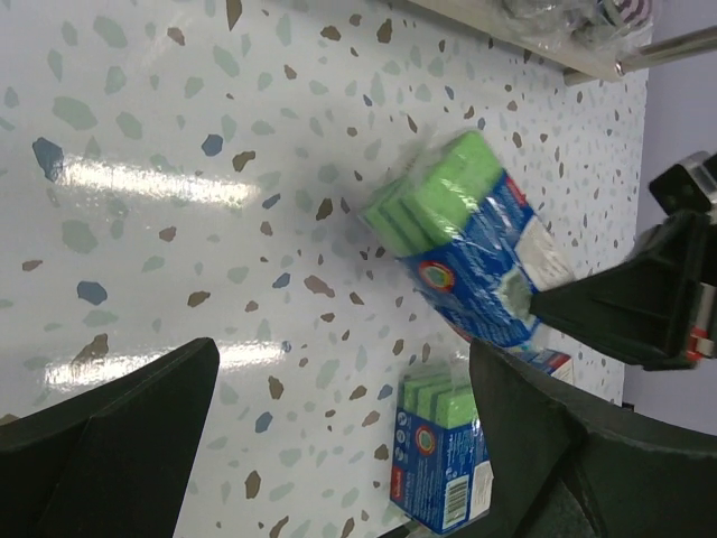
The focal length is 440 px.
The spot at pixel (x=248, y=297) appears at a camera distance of 30 cm.
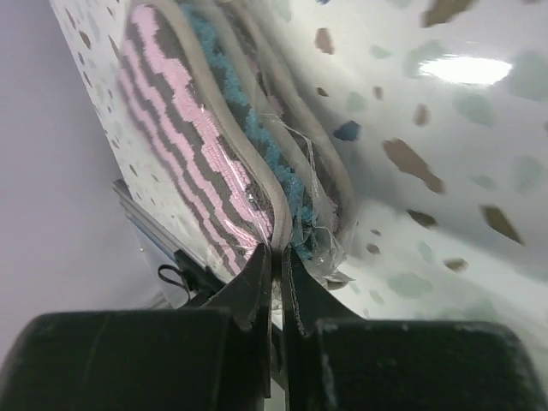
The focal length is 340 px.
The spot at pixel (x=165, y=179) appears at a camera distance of 37 cm.
